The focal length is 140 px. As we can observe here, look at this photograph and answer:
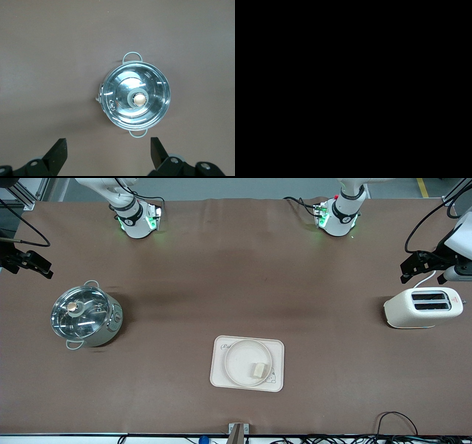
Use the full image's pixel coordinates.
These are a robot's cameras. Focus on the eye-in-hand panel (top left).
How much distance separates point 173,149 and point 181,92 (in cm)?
26.8

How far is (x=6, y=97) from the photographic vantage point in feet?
1.927

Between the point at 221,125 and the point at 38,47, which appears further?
the point at 221,125

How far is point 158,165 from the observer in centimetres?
11.7

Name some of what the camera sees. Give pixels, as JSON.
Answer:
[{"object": "glass lid", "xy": [135, 97]}]

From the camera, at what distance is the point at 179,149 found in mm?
655

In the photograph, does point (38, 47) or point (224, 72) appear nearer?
point (38, 47)

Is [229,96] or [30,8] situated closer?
[30,8]

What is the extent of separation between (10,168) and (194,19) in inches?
29.03

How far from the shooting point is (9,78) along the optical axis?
1.904ft

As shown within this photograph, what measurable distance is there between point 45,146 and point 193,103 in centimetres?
68.2

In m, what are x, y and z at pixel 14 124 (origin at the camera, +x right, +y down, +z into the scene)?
(-0.444, 0.152, 0.601)

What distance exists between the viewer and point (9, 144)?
1.987 feet

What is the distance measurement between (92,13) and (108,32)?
98 mm

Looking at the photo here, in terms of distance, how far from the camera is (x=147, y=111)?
529 millimetres

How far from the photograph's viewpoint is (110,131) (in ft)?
2.063

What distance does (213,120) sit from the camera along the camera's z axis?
2.150 ft

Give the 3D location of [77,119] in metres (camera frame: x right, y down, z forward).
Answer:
(-0.177, 0.135, 0.616)
